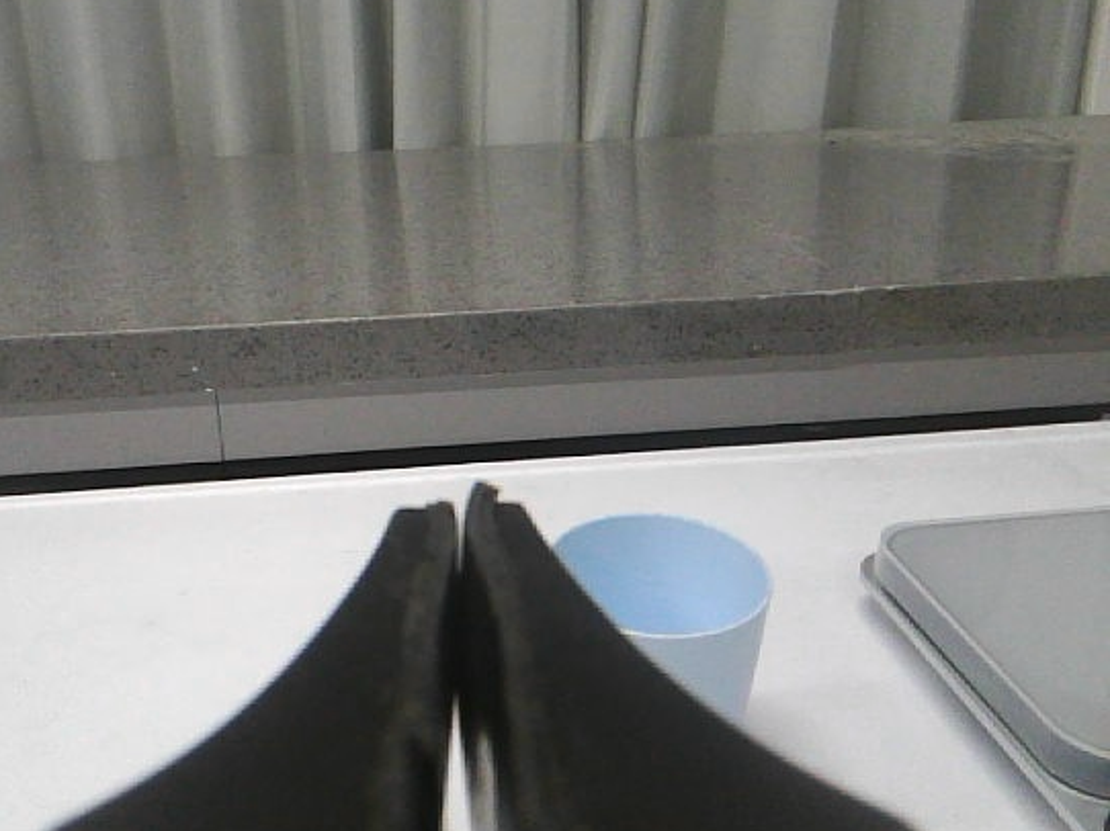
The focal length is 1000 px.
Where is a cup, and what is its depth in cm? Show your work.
Pixel: (685, 588)
Opposite edges: (607, 517), (756, 655)
Size in pixels = sqrt((756 - 607)^2 + (655 - 517)^2) = 203 px
Actual size: about 7.2 cm
Distance from the camera = focal length * actual size / size in pixels = 1000 * 7.2 / 203 = 35.5 cm
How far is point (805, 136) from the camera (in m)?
1.143
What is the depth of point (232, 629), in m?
0.454
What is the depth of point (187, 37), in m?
1.093
